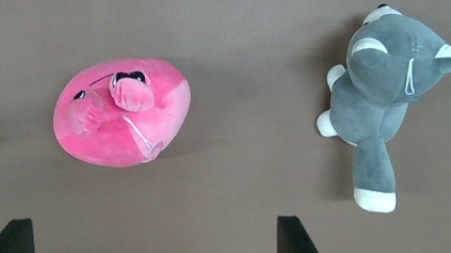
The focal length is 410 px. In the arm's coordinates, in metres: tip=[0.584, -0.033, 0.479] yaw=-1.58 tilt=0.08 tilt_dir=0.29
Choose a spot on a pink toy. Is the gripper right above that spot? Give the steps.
Pink toy: at (121, 112)
Spot straight below the gripper: (179, 107)
Error right in the picture ≈ -0.068 m
Error up in the picture ≈ 0.002 m
Picture right, in the arm's axes = (cos(yaw), sin(yaw)) = (cos(-1.58), sin(-1.58)) = (-0.009, -1.000)
Picture up, in the arm's axes = (-sin(yaw), cos(yaw)) = (1.000, -0.009)
Move = error right * picture right + error up * picture up = -0.068 * (-0.009, -1.000) + 0.002 * (1.000, -0.009) = (0.003, 0.068) m
New position = tip + move = (0.584, -0.033) + (0.003, 0.068) = (0.587, 0.035) m
Distance to move = sqrt(0.003^2 + 0.068^2) = 0.068 m
Lined up (within 0.02 m)? 0.068 >= 0.02, so no
